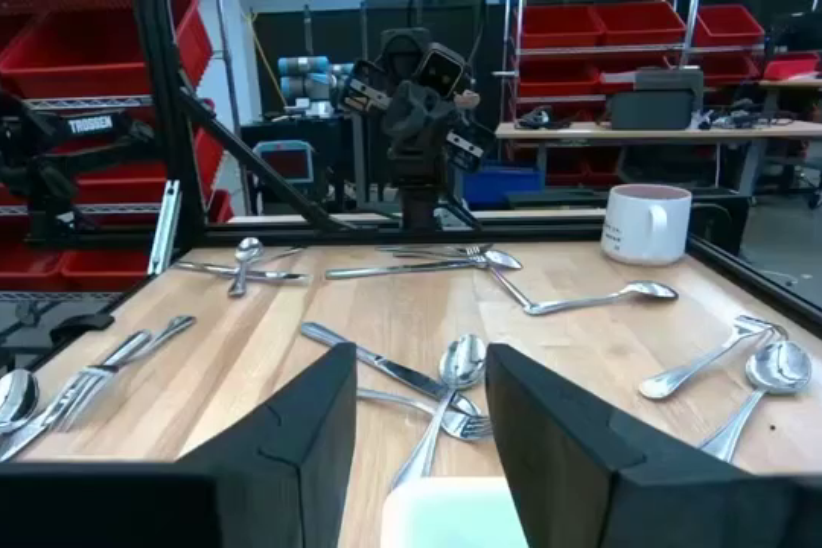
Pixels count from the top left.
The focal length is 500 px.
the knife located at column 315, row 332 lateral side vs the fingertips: Left.
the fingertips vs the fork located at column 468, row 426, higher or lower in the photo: Higher.
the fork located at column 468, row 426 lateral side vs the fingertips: Right.
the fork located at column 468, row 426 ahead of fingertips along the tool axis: 19.6 cm.
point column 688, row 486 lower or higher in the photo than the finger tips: Lower.
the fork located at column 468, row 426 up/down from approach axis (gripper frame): Down 16.8 cm.
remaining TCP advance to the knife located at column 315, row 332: 34.7 cm.
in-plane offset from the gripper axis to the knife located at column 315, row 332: Left 7.2 cm, then down 16.9 cm.
